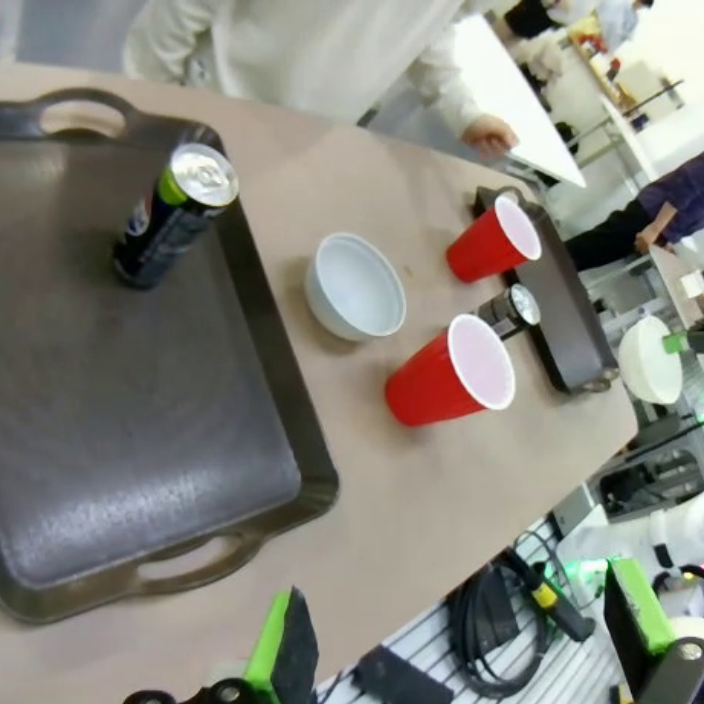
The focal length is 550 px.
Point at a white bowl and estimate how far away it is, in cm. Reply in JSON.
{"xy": [355, 290], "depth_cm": 57.2}
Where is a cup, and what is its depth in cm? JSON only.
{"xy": [463, 374], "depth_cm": 50.0}
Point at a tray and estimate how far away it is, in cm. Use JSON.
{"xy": [130, 426], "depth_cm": 34.5}
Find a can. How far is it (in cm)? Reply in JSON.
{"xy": [194, 187], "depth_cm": 31.8}
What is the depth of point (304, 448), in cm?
44.4
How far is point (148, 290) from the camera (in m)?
0.394
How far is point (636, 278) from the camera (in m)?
3.587
